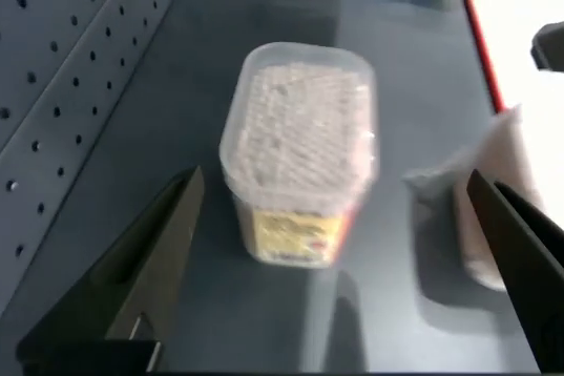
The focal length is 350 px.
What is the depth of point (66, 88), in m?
0.21
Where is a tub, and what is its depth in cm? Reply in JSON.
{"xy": [298, 147], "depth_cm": 13.9}
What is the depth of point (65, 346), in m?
0.07
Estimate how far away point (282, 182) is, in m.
0.13
